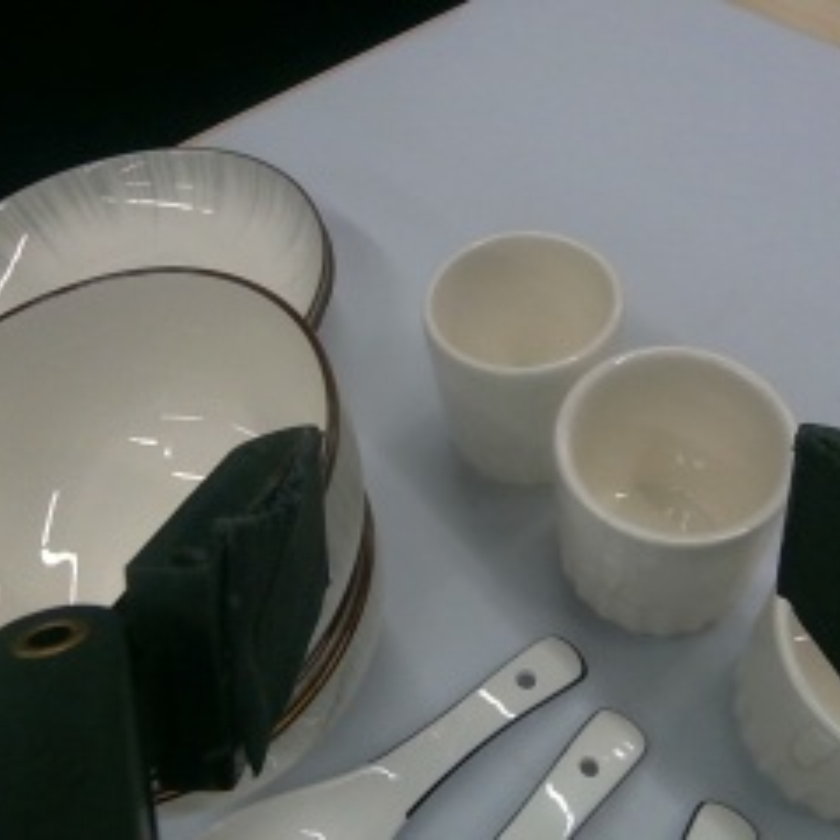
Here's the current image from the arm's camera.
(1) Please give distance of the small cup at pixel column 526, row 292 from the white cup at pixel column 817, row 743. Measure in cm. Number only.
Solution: 16.3
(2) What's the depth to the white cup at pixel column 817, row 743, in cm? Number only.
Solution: 16.5
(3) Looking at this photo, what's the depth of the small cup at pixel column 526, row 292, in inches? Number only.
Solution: 10.4
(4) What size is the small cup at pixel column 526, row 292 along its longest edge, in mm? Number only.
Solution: 80
